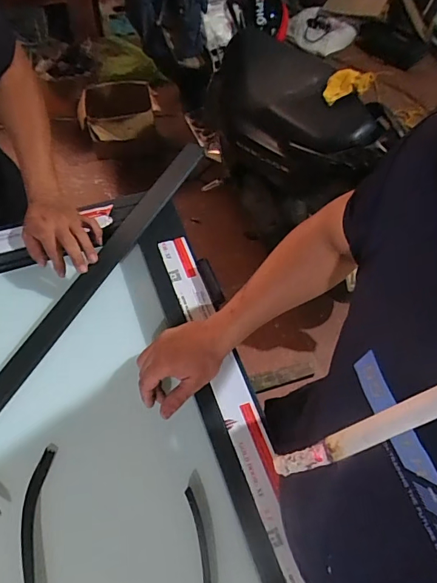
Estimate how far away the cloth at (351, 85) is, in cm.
117.9
